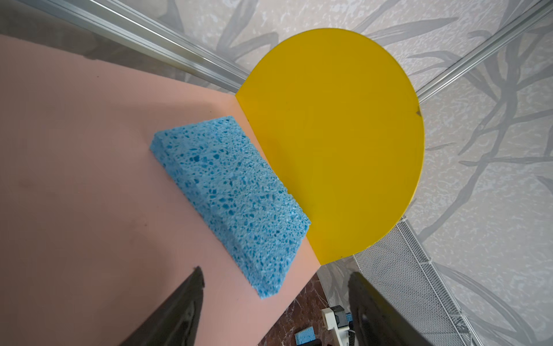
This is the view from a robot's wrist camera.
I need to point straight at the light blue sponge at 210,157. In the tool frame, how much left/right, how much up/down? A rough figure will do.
Move the gripper 4 cm to the left and 3 cm up.
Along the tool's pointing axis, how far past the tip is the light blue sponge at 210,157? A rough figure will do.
Around 7 cm to go.
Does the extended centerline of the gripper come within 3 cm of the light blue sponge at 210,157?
No.
